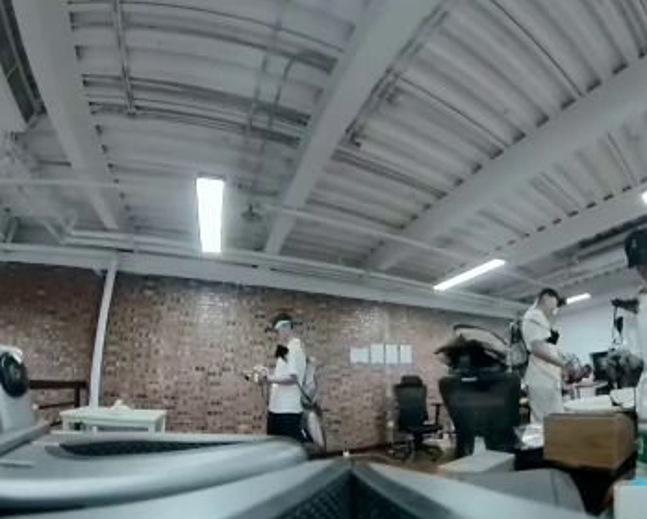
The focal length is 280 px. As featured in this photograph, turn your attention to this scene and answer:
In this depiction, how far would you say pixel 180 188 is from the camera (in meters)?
2.850

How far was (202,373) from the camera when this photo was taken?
309.9 centimetres

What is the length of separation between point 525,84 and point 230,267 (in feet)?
11.839

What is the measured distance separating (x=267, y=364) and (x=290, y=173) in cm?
230.3

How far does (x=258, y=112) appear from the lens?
2.121m

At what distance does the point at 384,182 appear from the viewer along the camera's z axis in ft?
9.311

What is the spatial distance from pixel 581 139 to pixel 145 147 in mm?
3543

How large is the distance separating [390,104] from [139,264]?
10.622 feet

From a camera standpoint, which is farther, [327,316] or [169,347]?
[327,316]

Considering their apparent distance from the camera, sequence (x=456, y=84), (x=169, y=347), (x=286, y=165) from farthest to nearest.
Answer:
(x=169, y=347) → (x=286, y=165) → (x=456, y=84)

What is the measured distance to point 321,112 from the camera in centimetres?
182.0

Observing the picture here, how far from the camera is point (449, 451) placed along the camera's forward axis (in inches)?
114.01

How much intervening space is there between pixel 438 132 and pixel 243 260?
2584 millimetres

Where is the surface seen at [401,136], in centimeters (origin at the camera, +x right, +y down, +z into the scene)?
(62.8, -105.7, 229.0)

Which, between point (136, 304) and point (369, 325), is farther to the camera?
point (369, 325)

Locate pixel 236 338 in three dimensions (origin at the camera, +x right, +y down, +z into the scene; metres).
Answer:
(-1.122, 0.965, 3.404)

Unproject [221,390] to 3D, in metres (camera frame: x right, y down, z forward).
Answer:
(-1.280, 1.535, 3.086)

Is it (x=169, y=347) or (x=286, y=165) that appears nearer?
(x=286, y=165)

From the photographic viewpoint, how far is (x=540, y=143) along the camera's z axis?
6.276 ft

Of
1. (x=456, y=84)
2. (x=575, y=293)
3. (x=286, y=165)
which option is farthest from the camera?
(x=575, y=293)

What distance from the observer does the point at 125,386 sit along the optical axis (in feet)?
8.932

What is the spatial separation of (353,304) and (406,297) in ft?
3.384

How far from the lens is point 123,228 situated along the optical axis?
120.77 inches
